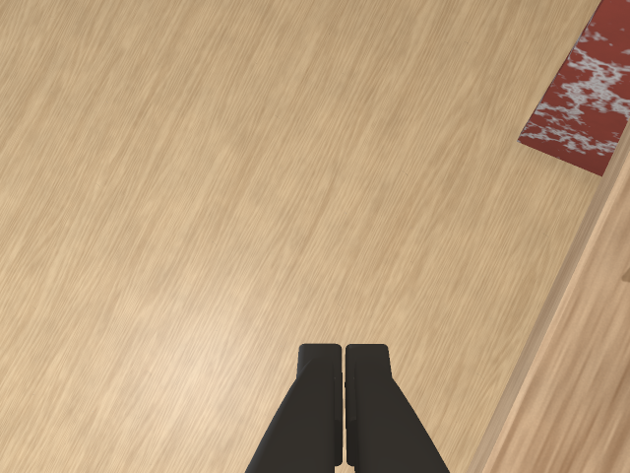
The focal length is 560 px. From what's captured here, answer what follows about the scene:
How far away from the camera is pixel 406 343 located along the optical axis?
0.937 m

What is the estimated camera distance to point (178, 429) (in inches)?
38.88

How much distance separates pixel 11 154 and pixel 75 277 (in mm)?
285

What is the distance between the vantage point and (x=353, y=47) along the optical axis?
1.018 metres

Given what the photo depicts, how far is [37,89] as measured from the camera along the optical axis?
1.123 meters

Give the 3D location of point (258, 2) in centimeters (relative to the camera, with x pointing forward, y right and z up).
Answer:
(106.3, -10.7, 44.4)

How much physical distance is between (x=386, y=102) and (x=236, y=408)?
60.0 centimetres

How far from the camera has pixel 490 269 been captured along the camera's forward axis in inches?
36.49

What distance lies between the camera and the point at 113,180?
106.9 centimetres

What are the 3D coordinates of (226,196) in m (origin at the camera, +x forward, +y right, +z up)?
(1.026, -0.160, 0.073)

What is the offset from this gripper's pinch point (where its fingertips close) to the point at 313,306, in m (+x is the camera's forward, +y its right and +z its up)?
(0.833, -0.009, -0.090)

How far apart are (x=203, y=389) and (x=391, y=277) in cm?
38.5

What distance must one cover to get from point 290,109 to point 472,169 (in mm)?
346

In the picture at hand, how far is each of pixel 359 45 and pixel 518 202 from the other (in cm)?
40.1

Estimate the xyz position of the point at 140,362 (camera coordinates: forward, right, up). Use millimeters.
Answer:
(1015, -314, -226)

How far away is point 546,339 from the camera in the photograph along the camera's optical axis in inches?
7.81

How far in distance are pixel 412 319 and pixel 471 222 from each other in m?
0.194

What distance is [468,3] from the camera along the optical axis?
0.991 metres

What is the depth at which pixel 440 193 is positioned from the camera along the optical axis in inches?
37.70
